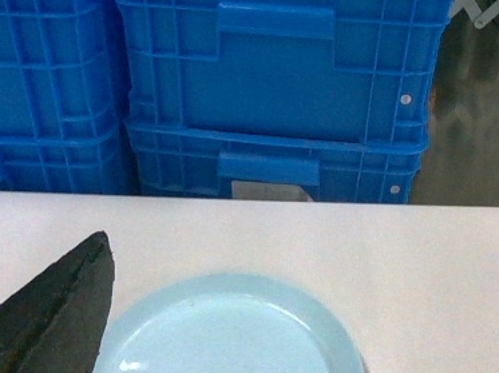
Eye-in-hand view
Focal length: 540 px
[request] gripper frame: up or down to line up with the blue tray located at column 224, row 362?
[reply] down
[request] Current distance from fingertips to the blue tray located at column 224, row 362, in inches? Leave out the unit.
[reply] 12.0
